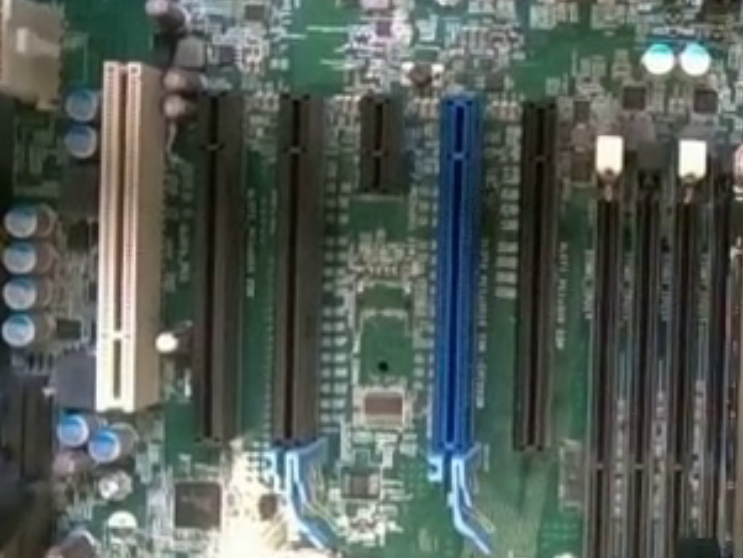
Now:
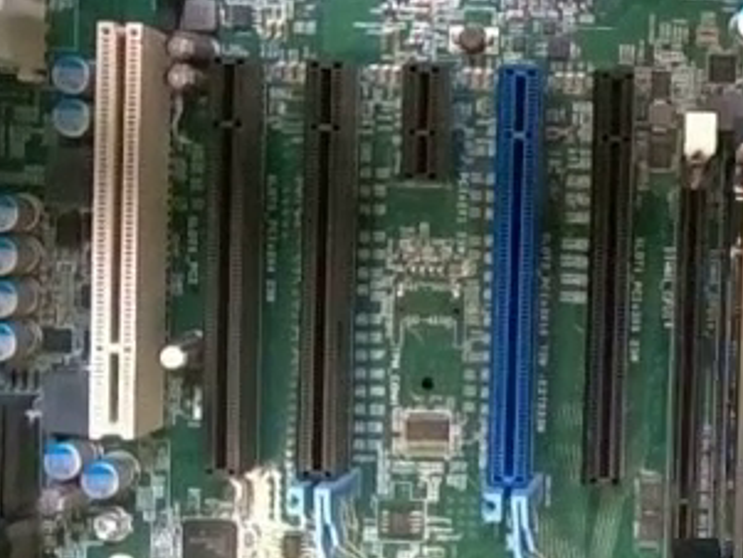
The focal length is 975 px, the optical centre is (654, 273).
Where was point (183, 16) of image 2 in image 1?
[176, 54]
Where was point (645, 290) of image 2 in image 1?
[569, 286]
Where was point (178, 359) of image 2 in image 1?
[171, 344]
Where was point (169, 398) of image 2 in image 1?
[163, 378]
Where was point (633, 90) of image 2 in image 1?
[556, 117]
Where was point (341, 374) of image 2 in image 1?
[310, 357]
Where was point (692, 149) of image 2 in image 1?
[603, 167]
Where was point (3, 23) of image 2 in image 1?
[26, 63]
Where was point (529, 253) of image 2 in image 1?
[469, 255]
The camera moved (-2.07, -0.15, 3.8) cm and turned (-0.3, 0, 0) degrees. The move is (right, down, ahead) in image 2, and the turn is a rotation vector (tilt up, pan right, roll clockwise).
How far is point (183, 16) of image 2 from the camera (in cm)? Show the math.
In image 1: (176, 54)
Lens distortion: small
Corrected for the turn = (176, 54) rotated by (0.3, 0, 0) degrees = (175, 49)
Disparity in y = 49 - 16 = 33 px
Pixels from centre = 49 - 273 = -224 px
Depth = (focal length · move down - pixels from centre · move ahead) / disparity = (975 · (-0.15) - (-224) · 3.8) / 33 = (-146.25 - (-851.2)) / 33 = 704.95 / 33 = 21.4 cm
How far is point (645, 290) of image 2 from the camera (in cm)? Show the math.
In image 1: (569, 286)
Lens distortion: small
Corrected for the turn = (569, 286) rotated by (0.3, 0, 0) degrees = (569, 281)
Disparity in x = 569 - 645 = -76 px
Pixels from centre = 569 - 654 = -85 px
Depth = (focal length · move right - pixels from centre · move ahead) / disparity = (975 · (-2.07) - (-85) · 3.8) / (-76) = (-2018.25 - (-323)) / (-76) = -1695.25 / (-76) = 22.3 cm
